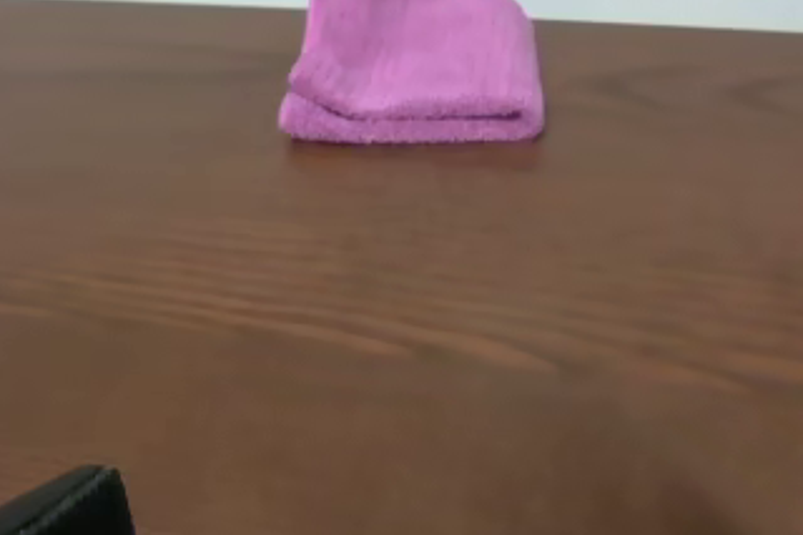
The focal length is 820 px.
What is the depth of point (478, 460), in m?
0.293
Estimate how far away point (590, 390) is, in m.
0.318
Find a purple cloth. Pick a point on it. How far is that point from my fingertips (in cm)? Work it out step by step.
Where the fingertips would meet: at (489, 513), depth ≈ 9.5 cm
Purple cloth: at (417, 64), depth ≈ 48.4 cm
Ahead = object depth - fingertip depth = 48.4 - 9.5 = 38.9 cm
Right of the fingertips ≈ -4.6 cm
Down from the fingertips ≈ -12.9 cm
Distance = √(ahead² + right² + down²) = √(38.9² + (-4.6)² + (-12.9)²) = 41.2 cm
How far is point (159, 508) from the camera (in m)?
0.279
